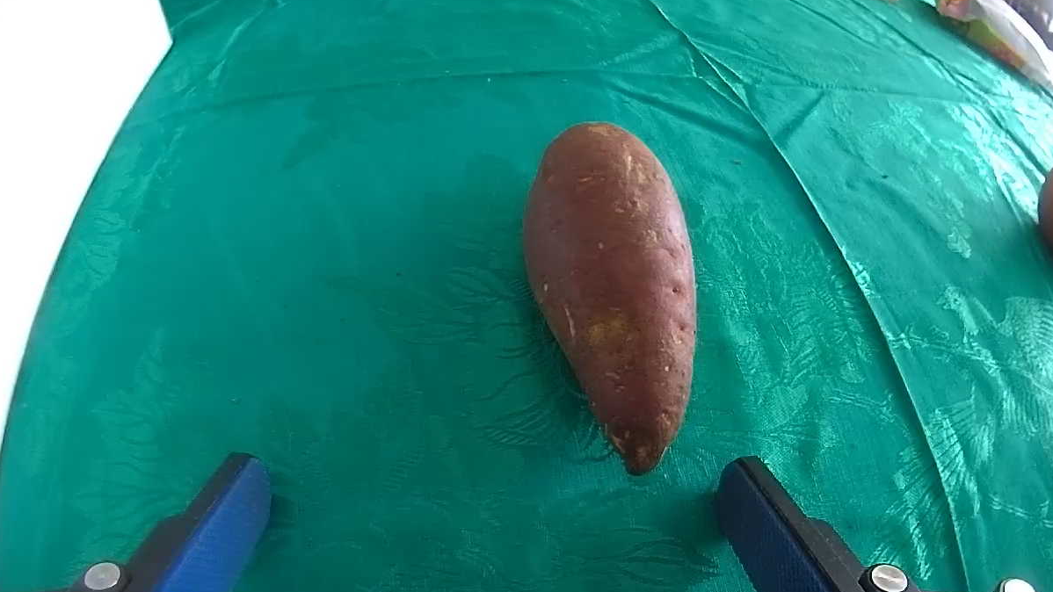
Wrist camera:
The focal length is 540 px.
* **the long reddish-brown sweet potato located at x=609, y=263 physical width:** 3 cm
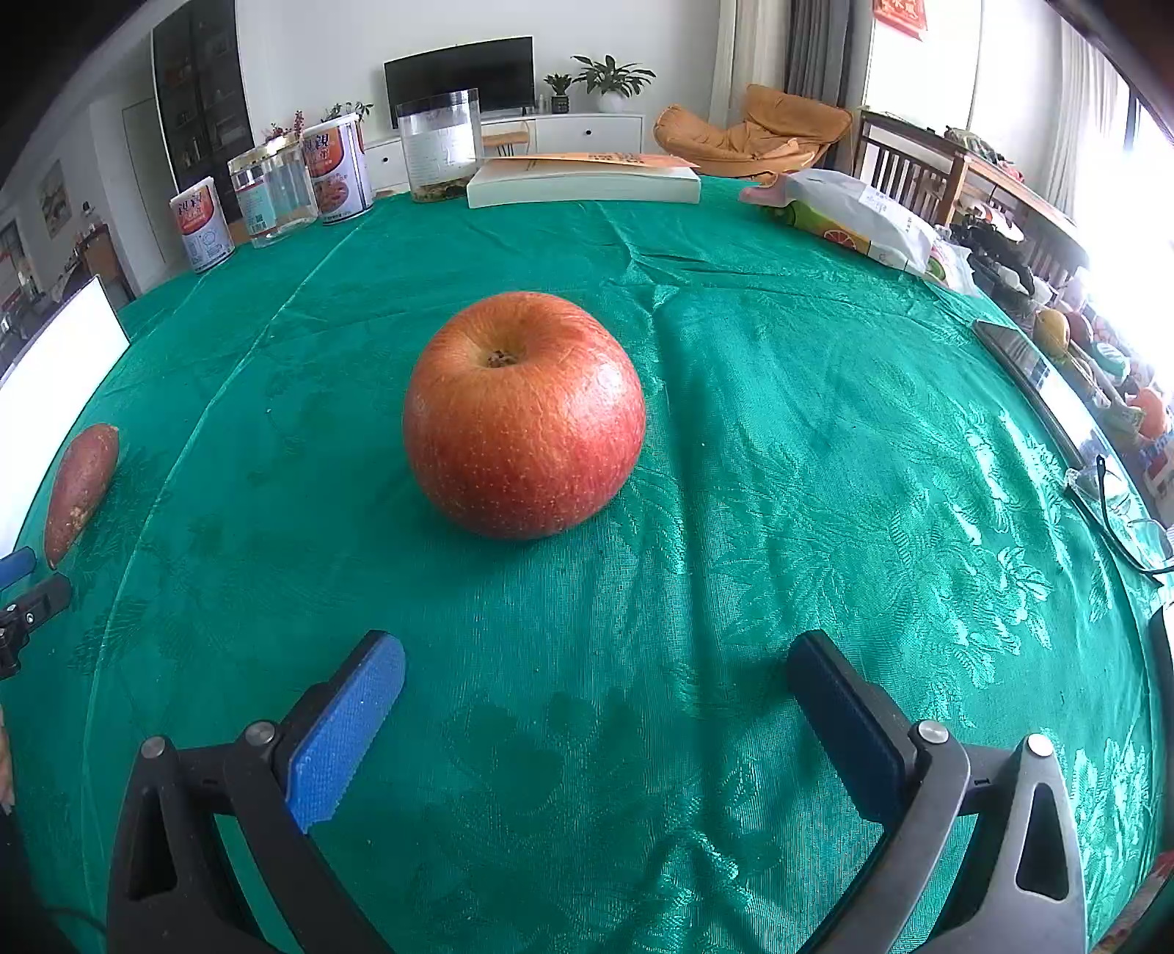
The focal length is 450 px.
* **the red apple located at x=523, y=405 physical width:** 6 cm
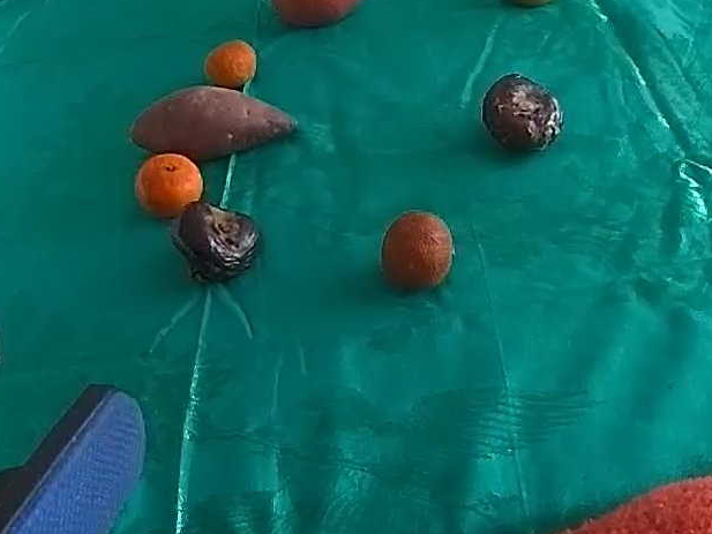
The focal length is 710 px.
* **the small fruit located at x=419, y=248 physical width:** 3 cm
